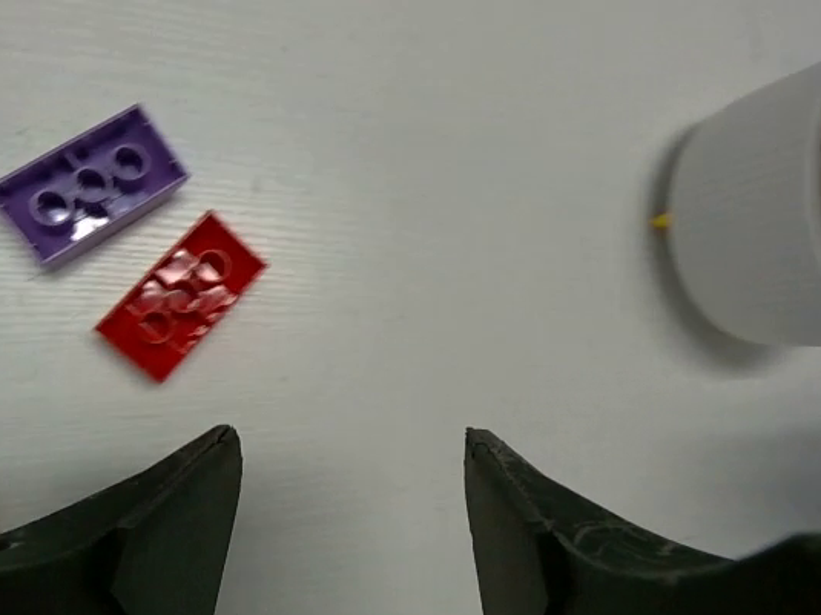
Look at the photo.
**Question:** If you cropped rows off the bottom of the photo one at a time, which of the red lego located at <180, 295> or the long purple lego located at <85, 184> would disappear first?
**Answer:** the red lego

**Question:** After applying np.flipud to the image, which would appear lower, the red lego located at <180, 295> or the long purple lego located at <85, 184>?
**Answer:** the long purple lego

